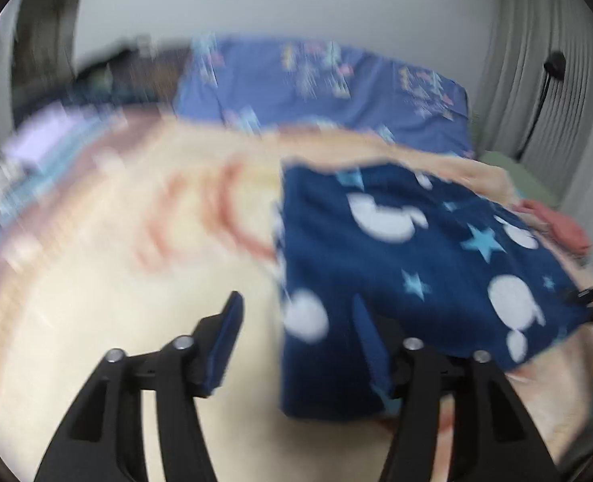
If I'm looking through this camera, how far away is the blue patterned sheet seen at x=317, y=86? -> 0.949 m.
Depth ordering question: the point at x=254, y=169 in front of the cream blanket seen at x=116, y=299 relative to the camera? -> No.
Depth reading at the point at x=209, y=102? -> 0.871 m.
ok so the point at x=482, y=125 and the point at x=142, y=218, which one is further away from the camera in this shot -> The point at x=482, y=125.
Is the point at x=420, y=55 less than 0.6 m away from where the picture was taken? -> No.
Which of these two is further from the camera: the point at x=175, y=371, the point at x=333, y=26? -> The point at x=333, y=26.
Q: distance between the cream blanket seen at x=116, y=299 and the point at x=142, y=218? -> 0.127 m.
Tell me how far it is between the point at x=175, y=371 and the blue patterned sheet seen at x=317, y=86. -> 1.158 m.
